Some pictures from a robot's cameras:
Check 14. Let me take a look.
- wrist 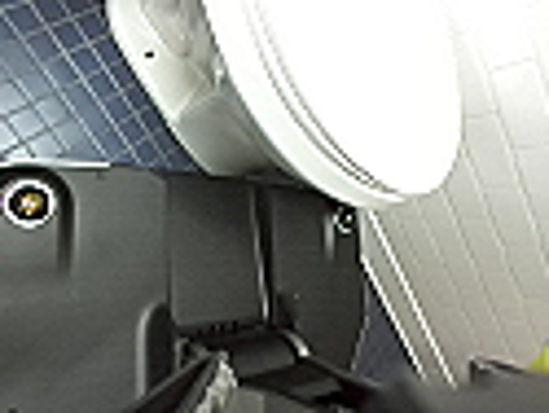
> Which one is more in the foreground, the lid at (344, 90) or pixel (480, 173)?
lid at (344, 90)
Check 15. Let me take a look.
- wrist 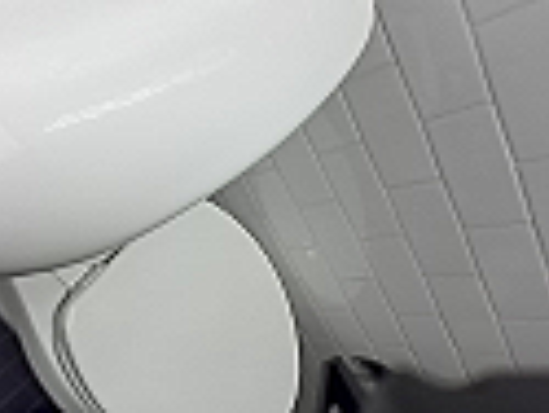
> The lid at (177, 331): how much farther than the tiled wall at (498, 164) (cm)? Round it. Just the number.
13
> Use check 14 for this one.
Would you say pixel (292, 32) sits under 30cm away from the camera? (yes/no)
No.
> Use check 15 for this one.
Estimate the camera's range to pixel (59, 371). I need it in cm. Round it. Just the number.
48
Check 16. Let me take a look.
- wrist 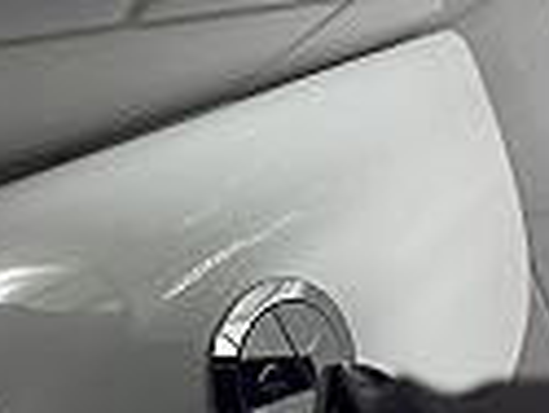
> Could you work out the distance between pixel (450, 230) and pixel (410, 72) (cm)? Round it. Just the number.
9
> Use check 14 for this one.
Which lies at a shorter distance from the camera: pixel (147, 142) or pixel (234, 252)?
pixel (234, 252)
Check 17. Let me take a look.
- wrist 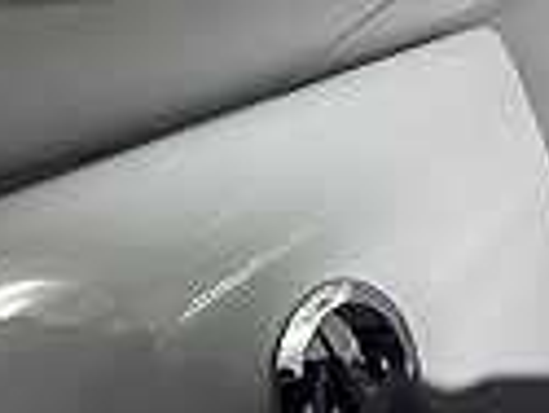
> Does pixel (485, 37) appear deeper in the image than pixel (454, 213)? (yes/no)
Yes.
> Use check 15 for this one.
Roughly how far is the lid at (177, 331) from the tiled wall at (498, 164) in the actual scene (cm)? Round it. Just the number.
48
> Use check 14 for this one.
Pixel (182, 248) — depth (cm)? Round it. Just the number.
61
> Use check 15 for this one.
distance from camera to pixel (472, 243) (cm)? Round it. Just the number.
51
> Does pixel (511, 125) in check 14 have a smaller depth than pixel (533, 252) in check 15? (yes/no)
No.
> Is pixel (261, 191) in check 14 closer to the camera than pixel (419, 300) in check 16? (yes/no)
No.
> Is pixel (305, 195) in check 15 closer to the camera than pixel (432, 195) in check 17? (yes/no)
No.
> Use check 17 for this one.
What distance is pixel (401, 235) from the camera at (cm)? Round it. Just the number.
16
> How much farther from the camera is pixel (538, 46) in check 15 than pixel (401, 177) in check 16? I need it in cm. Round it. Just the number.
18
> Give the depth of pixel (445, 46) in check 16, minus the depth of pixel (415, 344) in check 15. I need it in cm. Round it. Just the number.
-41
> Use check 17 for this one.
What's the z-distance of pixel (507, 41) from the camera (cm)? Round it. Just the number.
28
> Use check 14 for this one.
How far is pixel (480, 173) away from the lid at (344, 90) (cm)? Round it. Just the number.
45
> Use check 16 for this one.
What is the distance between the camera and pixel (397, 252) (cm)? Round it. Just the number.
18
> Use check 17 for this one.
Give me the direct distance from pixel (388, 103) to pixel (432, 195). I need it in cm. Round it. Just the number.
5
